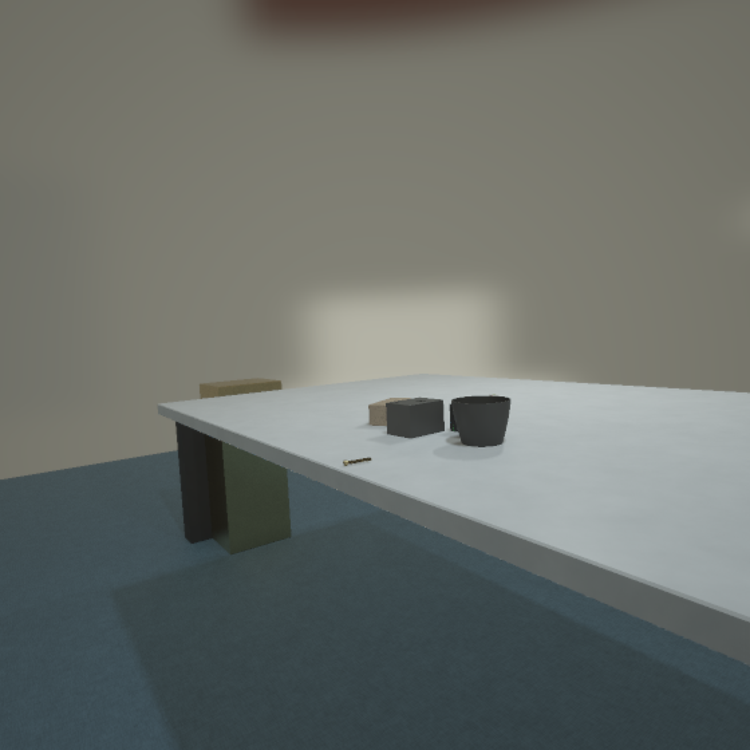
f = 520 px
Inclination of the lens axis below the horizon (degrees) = 5 degrees
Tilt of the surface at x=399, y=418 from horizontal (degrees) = 90 degrees
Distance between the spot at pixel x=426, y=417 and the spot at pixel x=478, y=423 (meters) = 0.130 meters
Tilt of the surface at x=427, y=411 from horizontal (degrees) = 90 degrees
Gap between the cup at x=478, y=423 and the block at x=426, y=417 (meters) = 0.063 meters
